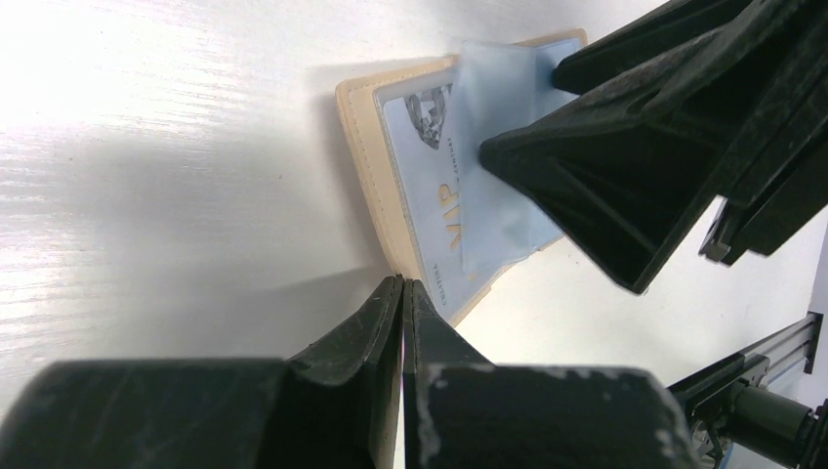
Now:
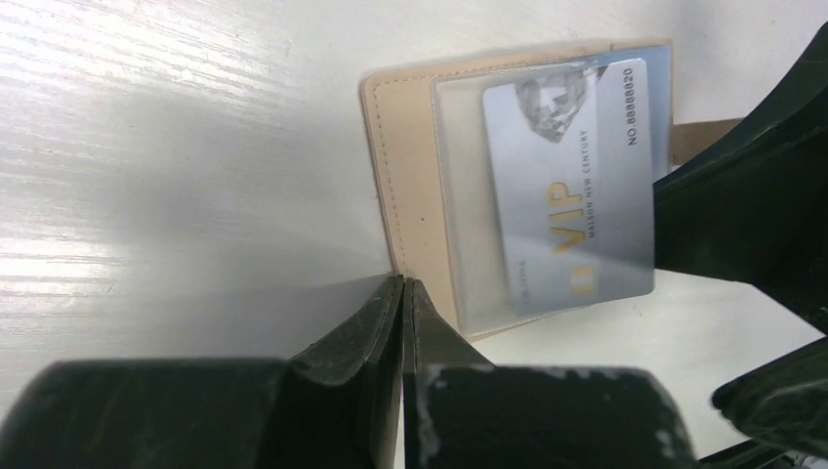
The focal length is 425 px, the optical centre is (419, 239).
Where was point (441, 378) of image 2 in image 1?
on the gripper
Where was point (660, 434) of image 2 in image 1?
on the gripper
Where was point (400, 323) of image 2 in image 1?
on the gripper
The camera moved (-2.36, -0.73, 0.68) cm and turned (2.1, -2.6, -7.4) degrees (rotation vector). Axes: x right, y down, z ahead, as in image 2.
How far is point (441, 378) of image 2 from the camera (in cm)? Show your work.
In image 1: it moves with the camera, so can't triangulate
Estimated depth ≈ 3.3 cm
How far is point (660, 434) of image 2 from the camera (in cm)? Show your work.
In image 1: it moves with the camera, so can't triangulate
Estimated depth ≈ 3.1 cm
